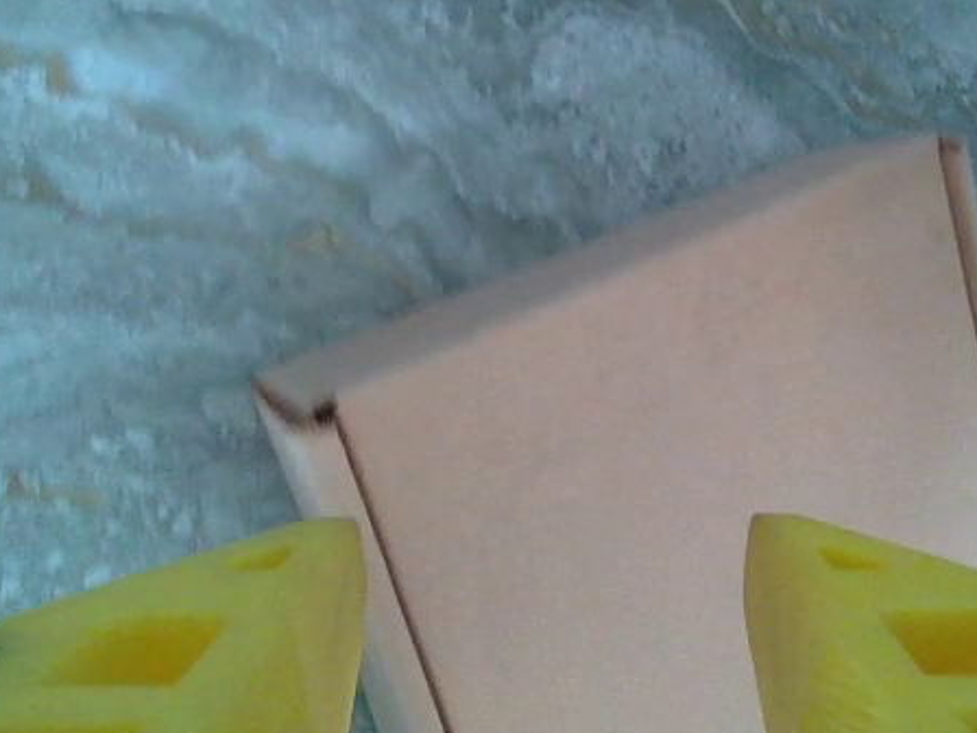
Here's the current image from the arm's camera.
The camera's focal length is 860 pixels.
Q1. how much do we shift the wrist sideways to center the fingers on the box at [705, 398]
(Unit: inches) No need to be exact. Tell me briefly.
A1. Just about 1 inch to the right.

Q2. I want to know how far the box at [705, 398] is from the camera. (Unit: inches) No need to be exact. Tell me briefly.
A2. It's 6 inches away.

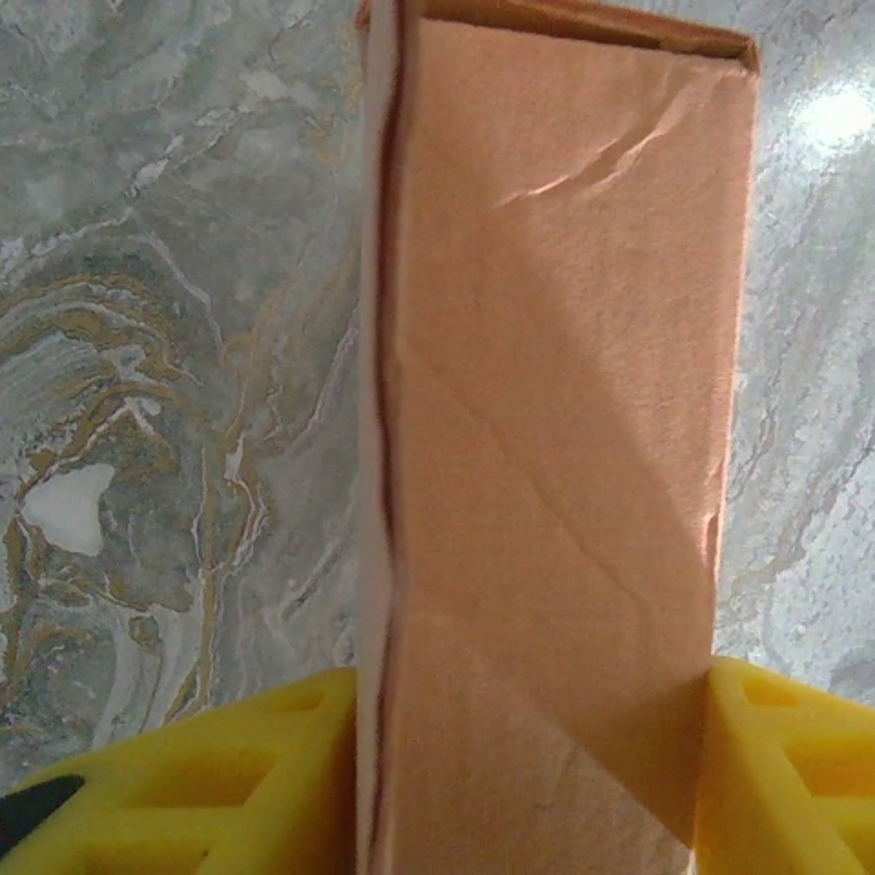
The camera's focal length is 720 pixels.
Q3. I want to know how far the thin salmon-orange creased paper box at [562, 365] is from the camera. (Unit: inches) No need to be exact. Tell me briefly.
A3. It's 3 inches away.

